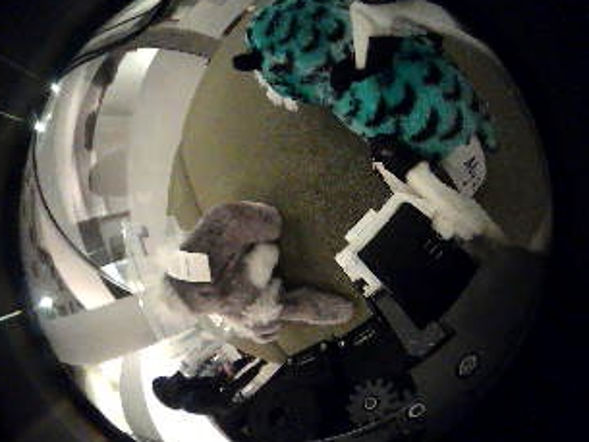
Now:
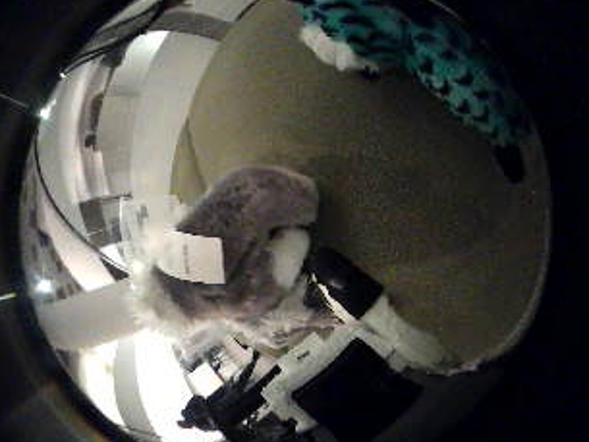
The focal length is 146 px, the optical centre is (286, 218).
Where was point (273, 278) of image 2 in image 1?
[249, 281]
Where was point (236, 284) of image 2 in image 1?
[220, 284]
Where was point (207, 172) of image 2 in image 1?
[199, 198]
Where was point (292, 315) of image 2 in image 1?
[266, 309]
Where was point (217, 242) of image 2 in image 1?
[205, 256]
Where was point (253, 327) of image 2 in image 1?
[238, 319]
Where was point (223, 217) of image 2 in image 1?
[209, 240]
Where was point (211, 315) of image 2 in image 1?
[206, 308]
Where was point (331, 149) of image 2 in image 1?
[288, 181]
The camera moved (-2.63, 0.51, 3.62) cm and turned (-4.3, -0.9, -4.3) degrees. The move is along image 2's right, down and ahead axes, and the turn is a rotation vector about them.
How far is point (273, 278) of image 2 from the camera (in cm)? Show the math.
Same point in image 1: (249, 281)
Lens distortion: small
With the camera's turn undone = (249, 281) rotated by (4.3, 0.9, 4.3) degrees = (248, 265)
Parallax in x = 248 − 273 = -25 px
Pixels from centre = 248 − 286 = -38 px
Depth = (focal length × move right − pixels from centre × move ahead) / parallax = (146 × (-2.63) − (-38) × 3.62) / (-25) = (-383.98 − (-137.56)) / (-25) = -246.42 / (-25) = 9.9 cm
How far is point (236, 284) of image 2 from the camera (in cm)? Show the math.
Same point in image 1: (220, 284)
Lens distortion: too large to triangulate
Estimated depth ≈ 7.1 cm
